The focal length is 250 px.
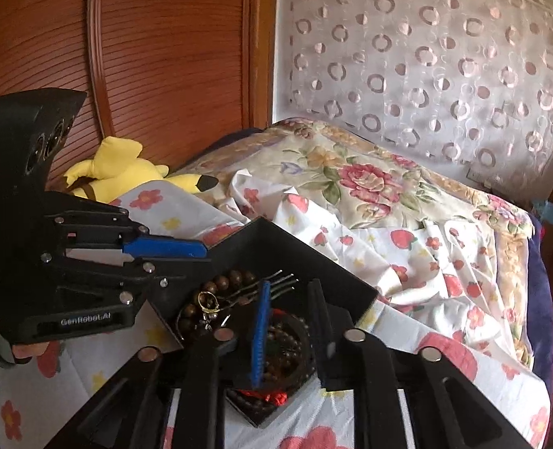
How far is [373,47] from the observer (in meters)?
1.334

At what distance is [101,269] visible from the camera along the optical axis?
0.103 meters

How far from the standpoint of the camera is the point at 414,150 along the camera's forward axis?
1604 mm

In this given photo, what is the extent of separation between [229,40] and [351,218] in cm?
90.7

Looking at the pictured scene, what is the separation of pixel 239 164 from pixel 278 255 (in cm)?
70.8

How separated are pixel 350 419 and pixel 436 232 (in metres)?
0.708

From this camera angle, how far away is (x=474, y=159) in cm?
132.2

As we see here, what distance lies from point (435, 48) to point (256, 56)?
46.61 inches

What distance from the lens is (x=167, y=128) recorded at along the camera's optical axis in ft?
2.781

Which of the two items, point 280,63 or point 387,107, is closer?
point 387,107

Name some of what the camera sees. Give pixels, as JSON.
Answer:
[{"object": "gold ring", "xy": [207, 301]}]

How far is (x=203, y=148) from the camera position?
1044 mm

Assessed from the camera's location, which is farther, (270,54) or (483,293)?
(270,54)

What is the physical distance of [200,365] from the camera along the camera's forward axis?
0.207ft

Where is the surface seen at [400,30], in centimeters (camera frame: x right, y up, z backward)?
(81.4, 131.6, -114.3)

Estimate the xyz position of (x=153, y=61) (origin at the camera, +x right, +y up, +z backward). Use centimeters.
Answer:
(-43.5, 56.2, -65.4)

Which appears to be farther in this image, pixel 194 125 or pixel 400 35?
pixel 400 35

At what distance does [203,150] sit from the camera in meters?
1.042
